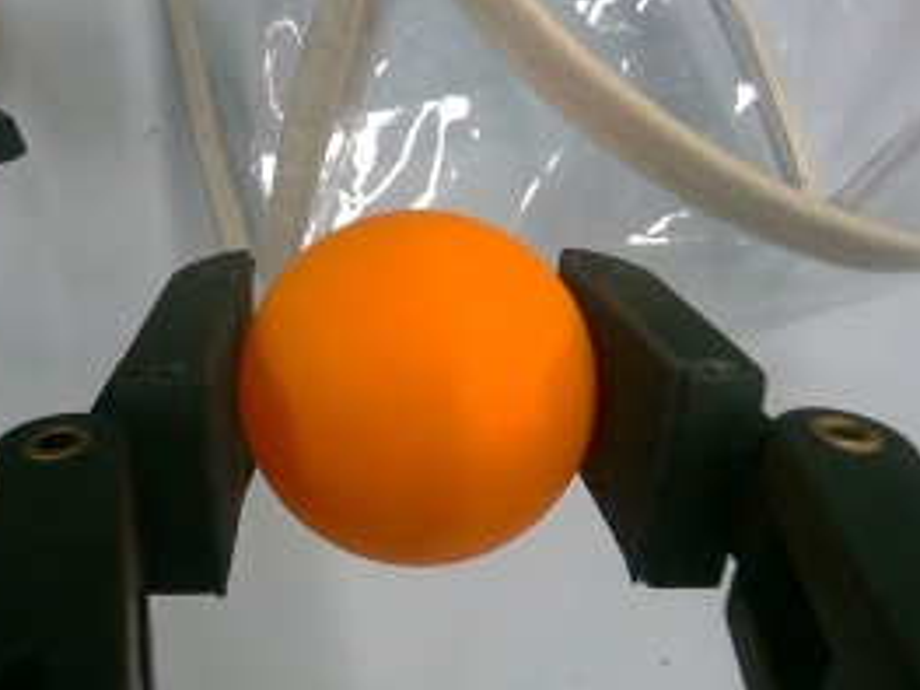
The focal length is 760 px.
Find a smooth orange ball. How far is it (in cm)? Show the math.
Position in the image: (418, 362)
Opposite edges: (293, 262), (543, 512)
Span in pixels = √((543 − 293)² + (512 − 262)²) = 354 px
Actual span ≈ 4.3 cm
Depth = focal length × actual span / span in pixels = 760 × 4.3 / 354 = 9.2 cm
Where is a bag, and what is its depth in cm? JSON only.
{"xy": [757, 99], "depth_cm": 32.9}
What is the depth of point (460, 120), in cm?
33.2
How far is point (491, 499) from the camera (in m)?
0.086
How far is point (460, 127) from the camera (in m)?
0.331
